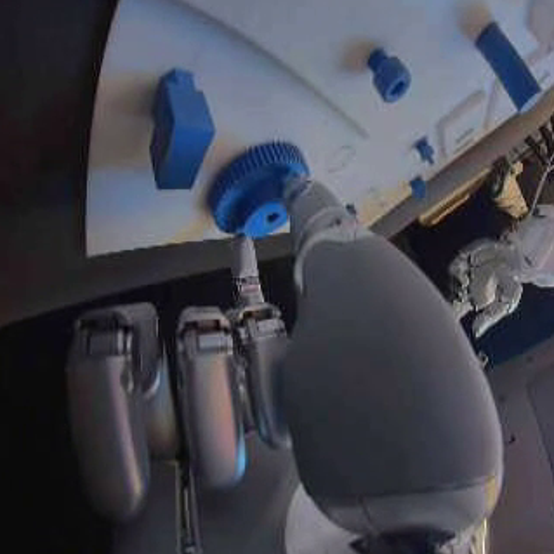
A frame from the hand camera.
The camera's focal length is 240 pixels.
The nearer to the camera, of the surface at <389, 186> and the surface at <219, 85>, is the surface at <219, 85>.
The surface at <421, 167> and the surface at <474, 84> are 0.128 m apart.
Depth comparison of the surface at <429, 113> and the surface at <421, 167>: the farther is the surface at <421, 167>.
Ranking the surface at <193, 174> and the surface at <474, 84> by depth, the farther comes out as the surface at <474, 84>.
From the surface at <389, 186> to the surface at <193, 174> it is 0.253 m.
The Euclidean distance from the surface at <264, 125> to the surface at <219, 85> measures 0.030 m.
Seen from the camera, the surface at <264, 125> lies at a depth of 0.099 m.
